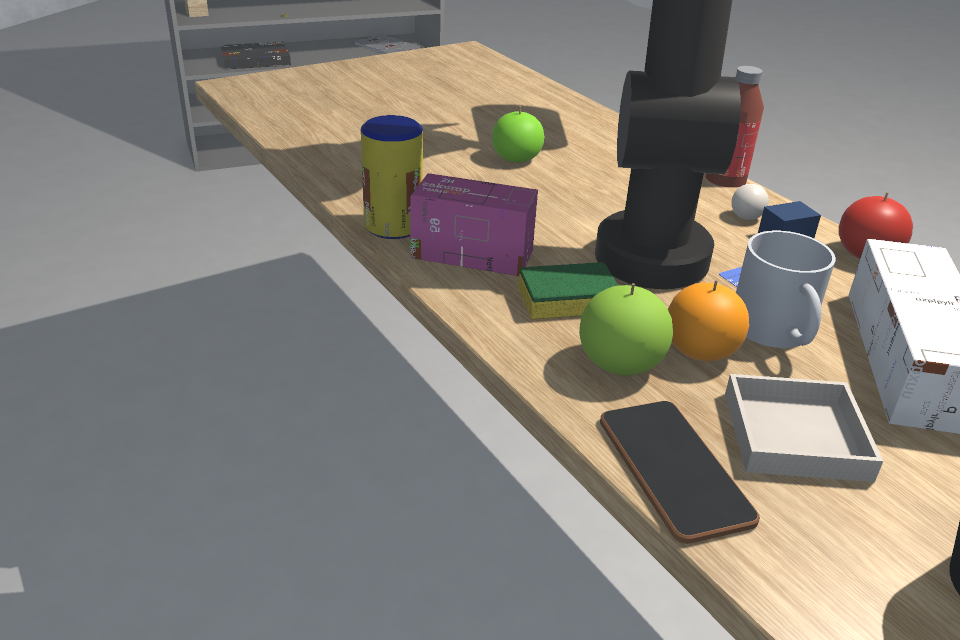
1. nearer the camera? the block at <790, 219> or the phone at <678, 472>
The phone.
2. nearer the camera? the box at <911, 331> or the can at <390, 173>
The box.
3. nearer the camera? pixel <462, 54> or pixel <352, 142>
Pixel <352, 142>.
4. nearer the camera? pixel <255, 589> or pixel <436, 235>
Pixel <436, 235>.
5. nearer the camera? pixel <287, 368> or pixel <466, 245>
Pixel <466, 245>.
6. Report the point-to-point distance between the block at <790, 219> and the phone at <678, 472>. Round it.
17 inches.
